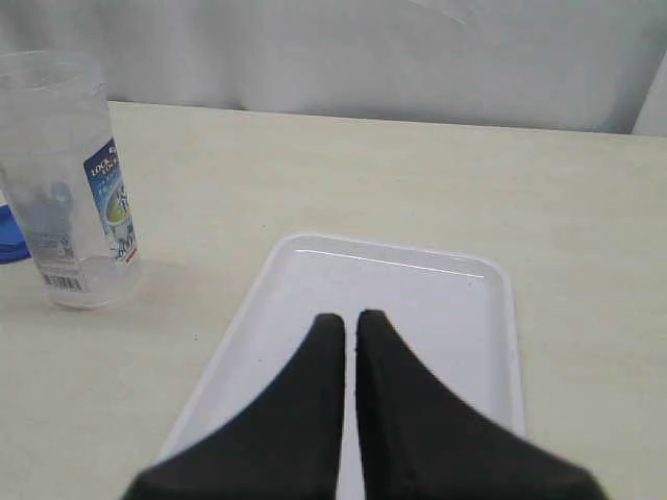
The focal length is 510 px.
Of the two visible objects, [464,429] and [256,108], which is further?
[256,108]

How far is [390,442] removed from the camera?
2.55 inches

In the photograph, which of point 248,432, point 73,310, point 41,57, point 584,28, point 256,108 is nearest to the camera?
point 248,432

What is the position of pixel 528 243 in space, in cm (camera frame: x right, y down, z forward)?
(18.6, 1.3, 48.9)

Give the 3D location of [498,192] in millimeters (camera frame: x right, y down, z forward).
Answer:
(183, -41, 566)

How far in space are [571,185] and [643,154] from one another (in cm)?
14.7

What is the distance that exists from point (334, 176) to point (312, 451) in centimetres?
53.4

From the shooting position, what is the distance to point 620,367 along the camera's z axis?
367mm

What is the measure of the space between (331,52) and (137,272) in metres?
0.42

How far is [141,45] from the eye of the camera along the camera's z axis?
0.72 metres

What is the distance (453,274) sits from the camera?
44.6cm

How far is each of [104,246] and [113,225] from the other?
17 millimetres

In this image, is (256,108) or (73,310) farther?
(256,108)

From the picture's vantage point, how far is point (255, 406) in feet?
0.25

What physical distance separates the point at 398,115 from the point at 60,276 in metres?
0.51

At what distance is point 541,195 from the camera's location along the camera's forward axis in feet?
1.84

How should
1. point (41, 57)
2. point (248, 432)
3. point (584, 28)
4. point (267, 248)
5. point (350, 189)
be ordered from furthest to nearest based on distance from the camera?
point (584, 28), point (350, 189), point (267, 248), point (41, 57), point (248, 432)

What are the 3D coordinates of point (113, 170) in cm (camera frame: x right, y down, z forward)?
(-15.3, -4.1, 36.0)

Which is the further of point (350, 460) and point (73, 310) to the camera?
point (73, 310)

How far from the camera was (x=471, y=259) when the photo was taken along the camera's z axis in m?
0.45

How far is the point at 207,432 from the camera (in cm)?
31.9

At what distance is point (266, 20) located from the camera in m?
0.68

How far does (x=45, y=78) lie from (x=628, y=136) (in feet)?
2.25
